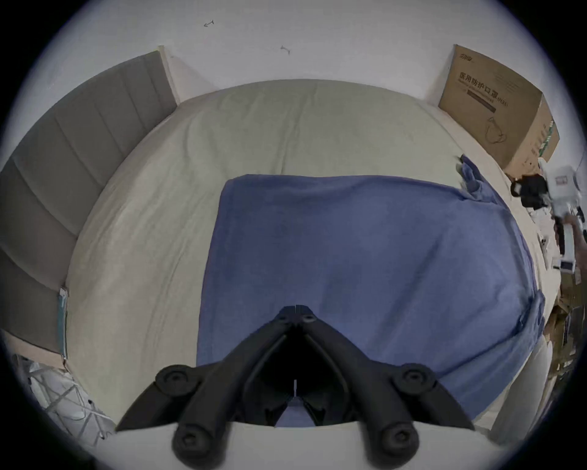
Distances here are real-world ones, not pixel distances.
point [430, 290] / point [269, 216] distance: 8.2 inches
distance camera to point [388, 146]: 11.1 inches
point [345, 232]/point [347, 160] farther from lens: Point [347, 160]
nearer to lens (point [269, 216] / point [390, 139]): Point [269, 216]
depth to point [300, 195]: 8.6 inches
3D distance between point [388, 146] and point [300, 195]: 8.9 inches
